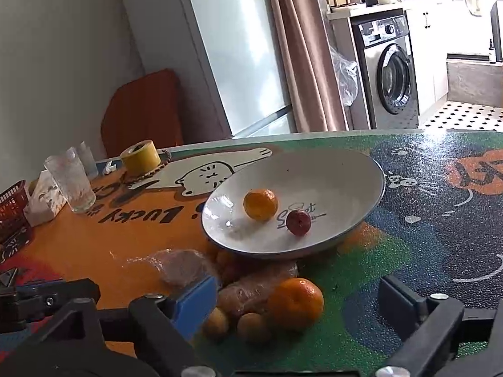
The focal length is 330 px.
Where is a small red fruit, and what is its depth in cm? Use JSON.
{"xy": [298, 218], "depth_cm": 33.5}
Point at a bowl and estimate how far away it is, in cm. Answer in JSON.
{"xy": [337, 186], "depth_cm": 39.7}
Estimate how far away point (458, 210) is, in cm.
32.3
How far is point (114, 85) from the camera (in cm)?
125.9
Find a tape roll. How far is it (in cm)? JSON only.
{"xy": [139, 158], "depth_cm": 62.5}
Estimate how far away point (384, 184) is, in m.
0.32
